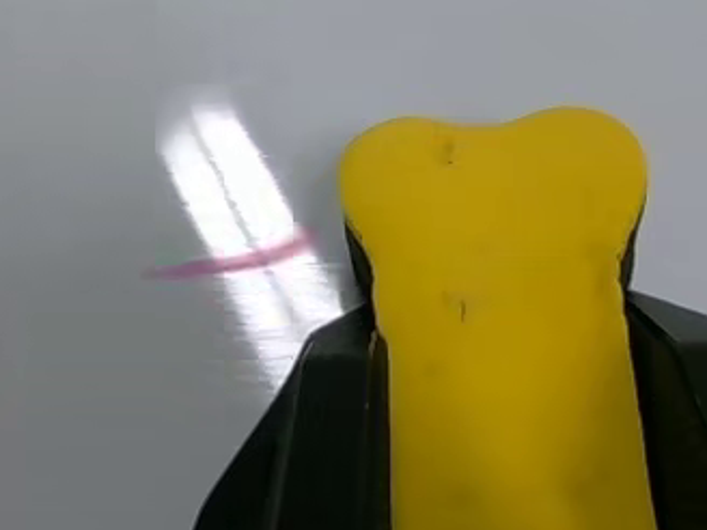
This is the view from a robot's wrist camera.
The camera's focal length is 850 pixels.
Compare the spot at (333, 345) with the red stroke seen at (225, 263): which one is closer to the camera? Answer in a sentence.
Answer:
The spot at (333, 345) is closer.
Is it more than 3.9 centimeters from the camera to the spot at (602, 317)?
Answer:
yes
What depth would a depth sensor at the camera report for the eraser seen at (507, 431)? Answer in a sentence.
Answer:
I'd estimate 8.4 centimeters.
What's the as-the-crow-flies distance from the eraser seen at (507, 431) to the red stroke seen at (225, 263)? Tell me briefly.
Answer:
Close to 4.8 centimeters.
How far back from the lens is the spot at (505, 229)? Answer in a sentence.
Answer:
I'd estimate 9.6 centimeters.
